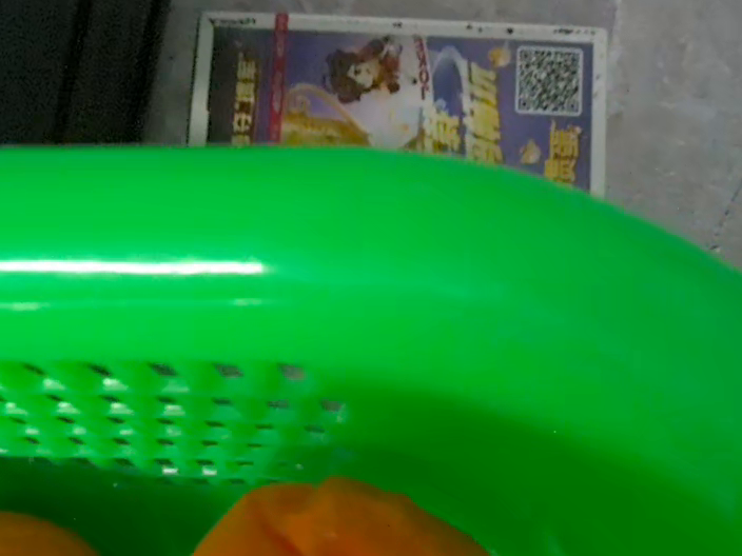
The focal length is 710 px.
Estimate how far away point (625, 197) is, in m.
0.167
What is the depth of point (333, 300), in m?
0.066
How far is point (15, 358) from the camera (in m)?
0.076
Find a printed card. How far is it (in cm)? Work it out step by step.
Location: (402, 91)
Edges: (203, 64), (604, 111)
Size in the image = sqrt((604 - 203)^2 + (111 - 64)^2) = 404 px
Actual size ≈ 9.3 cm
Distance = focal length * actual size / size in the image = 710 * 9.3 / 404 = 16.3 cm
